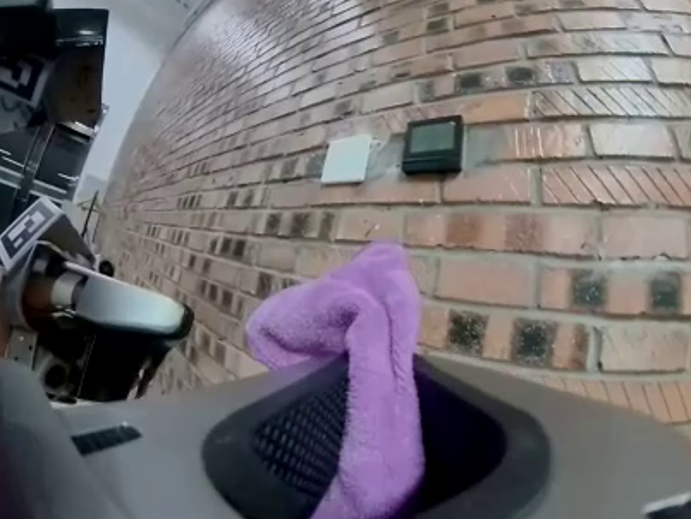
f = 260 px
Query: Teleop here, how wide is the panel at pixel (435, 146) so I can set the jaws in centimetres? Round it. Spell it out.
Result: Nine centimetres.
Query: Please tell me whether the cloth at pixel (344, 310) or the panel at pixel (435, 146) is farther from the camera.
Result: The panel.
